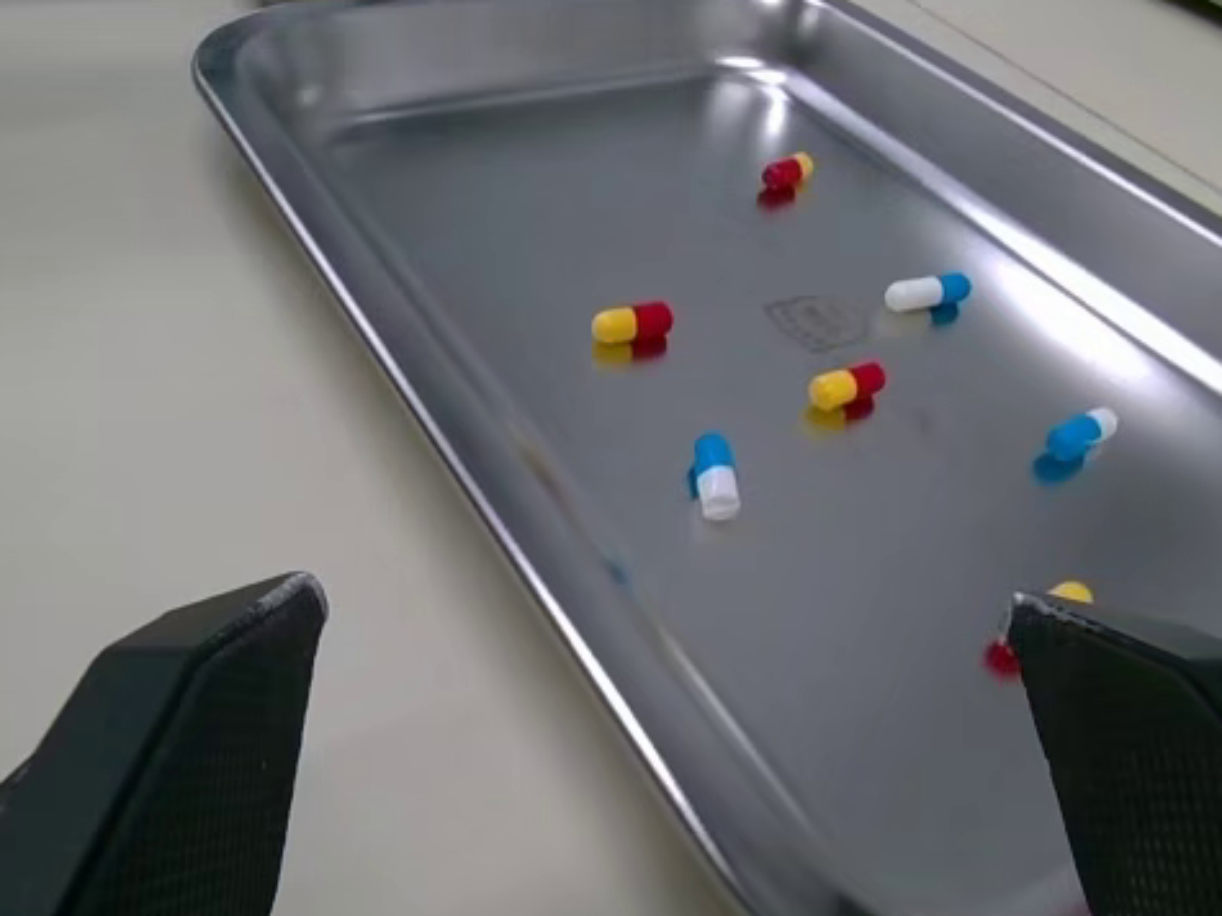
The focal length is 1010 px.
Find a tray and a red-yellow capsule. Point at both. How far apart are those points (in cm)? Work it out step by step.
Tray: pixel (595, 86), depth ≈ 32.3 cm
Red-yellow capsule: pixel (618, 325), depth ≈ 22.5 cm
Offset across the image ≈ 10.0 cm
Depth offset = 32.3 − 22.5 = 9.8 cm
Straight-line distance = √(offset across the image² + depth offset²) = √(10.0² + 9.8²) = 14.0 cm
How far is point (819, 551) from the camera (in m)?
0.191
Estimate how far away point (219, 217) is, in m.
0.261
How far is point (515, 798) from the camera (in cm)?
15.7
